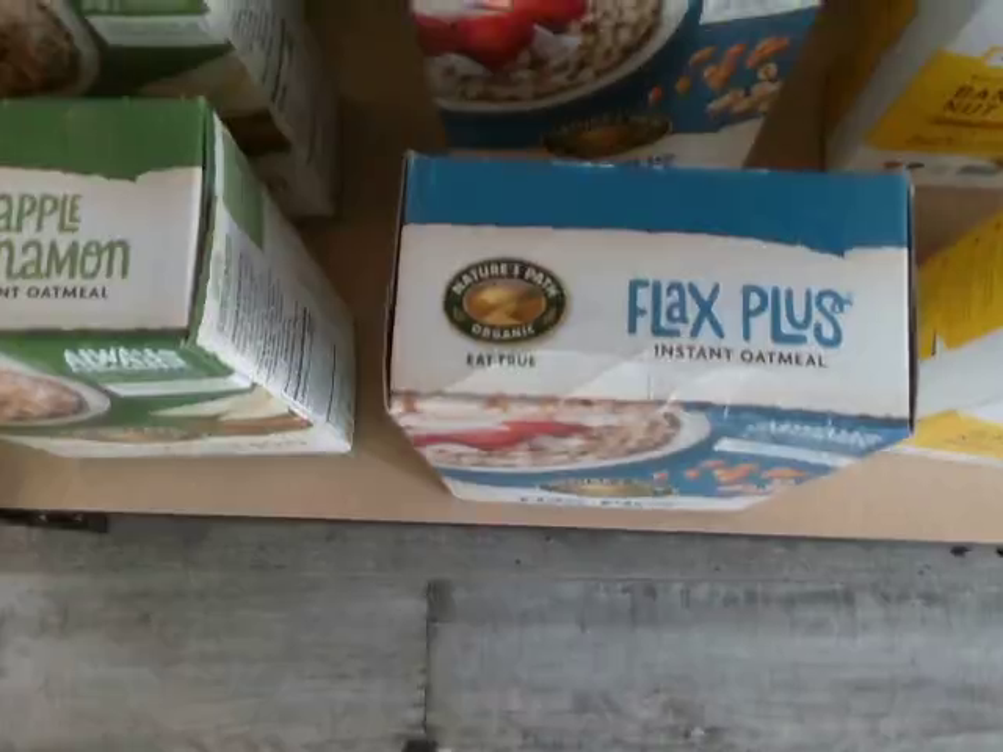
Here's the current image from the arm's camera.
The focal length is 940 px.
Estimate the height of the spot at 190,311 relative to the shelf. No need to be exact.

20 cm

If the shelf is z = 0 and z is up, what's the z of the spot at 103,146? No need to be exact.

20 cm

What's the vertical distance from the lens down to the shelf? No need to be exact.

42 cm

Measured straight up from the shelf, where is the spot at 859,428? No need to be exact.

20 cm

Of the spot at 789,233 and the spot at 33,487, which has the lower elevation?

The spot at 33,487

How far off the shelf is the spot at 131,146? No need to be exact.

20 cm

